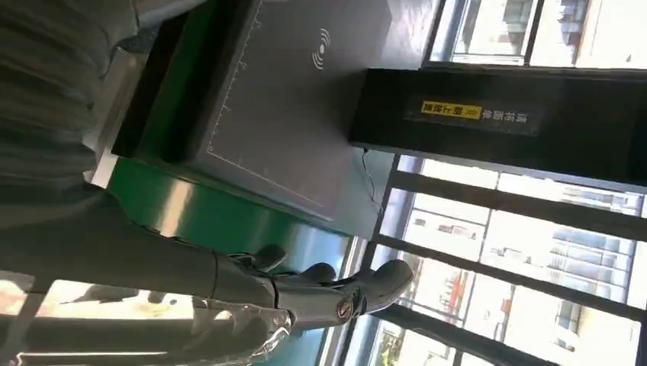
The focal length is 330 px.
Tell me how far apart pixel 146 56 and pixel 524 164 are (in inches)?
19.59

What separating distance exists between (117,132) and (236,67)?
124 mm

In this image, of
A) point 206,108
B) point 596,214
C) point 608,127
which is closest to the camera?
point 206,108

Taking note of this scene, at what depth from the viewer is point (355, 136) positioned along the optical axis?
60.0cm

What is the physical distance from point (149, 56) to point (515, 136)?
1.600 ft

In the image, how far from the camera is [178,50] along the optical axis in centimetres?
29.9

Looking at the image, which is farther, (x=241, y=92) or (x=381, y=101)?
(x=381, y=101)

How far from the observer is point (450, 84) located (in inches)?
21.53

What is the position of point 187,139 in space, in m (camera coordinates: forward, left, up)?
(0.313, 0.130, 0.044)

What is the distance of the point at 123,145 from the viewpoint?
29.3cm

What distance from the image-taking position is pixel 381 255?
11.875 ft

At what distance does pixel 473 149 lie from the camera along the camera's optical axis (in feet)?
1.678

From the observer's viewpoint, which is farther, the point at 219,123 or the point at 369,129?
the point at 369,129

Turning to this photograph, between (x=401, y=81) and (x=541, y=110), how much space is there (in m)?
0.221

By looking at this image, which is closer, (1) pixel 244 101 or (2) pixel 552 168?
(1) pixel 244 101

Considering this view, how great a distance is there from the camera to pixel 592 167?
0.447 meters

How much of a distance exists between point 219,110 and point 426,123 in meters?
0.356

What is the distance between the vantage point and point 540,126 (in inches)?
18.94

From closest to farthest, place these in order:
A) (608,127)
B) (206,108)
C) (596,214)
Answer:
(206,108) → (608,127) → (596,214)

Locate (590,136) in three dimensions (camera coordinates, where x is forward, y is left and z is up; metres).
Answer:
(0.455, -0.371, 0.068)

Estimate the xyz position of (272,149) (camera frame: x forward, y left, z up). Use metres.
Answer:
(0.408, 0.063, 0.045)

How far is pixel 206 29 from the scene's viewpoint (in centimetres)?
31.8

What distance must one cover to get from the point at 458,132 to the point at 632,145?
21.8 cm
